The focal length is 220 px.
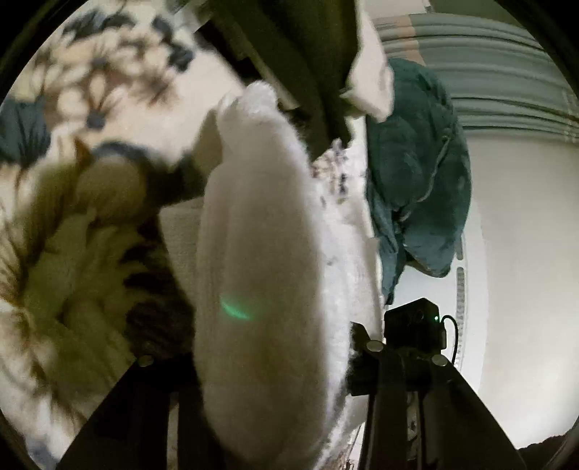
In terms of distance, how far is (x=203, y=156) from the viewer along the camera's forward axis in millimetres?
140

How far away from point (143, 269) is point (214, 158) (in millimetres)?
96

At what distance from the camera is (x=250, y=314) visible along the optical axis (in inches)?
2.93

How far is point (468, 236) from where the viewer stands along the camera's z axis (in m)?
0.828

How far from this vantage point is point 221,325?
2.86 inches

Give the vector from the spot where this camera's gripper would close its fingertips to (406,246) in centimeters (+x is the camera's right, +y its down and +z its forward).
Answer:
(43.0, -3.6, 61.1)

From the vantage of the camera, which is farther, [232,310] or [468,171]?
[468,171]

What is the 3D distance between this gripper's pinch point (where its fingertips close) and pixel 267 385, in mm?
66

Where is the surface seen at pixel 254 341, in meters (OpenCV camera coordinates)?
(-0.013, 0.033, 0.071)

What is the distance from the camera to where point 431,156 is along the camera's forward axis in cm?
56.7

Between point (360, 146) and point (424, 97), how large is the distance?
0.336 m

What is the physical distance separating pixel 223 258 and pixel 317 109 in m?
0.165

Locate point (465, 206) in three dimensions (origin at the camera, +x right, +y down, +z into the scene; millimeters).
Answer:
(736, -170, 709)

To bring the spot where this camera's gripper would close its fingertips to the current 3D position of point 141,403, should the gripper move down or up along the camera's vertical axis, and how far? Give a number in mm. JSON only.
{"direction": "down", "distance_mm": 19}

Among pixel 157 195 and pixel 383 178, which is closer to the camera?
pixel 157 195

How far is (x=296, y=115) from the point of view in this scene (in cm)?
18.0

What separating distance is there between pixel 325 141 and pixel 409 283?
0.859 m

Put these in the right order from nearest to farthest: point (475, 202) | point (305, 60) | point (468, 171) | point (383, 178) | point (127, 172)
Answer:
point (127, 172) → point (305, 60) → point (383, 178) → point (468, 171) → point (475, 202)

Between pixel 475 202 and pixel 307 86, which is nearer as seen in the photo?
pixel 307 86

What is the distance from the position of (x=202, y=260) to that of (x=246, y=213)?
0.026m

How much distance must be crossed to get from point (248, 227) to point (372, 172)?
1.692 feet

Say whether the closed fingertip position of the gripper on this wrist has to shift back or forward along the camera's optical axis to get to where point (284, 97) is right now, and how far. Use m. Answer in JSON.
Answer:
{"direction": "forward", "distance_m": 0.030}

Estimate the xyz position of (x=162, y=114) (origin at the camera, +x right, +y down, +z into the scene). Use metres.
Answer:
(-0.083, -0.085, 0.105)

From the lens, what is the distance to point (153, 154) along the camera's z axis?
0.347 feet

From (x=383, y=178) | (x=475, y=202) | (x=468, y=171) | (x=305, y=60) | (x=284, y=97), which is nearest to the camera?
(x=305, y=60)

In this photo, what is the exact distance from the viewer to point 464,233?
0.842m

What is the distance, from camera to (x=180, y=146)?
12.2 centimetres
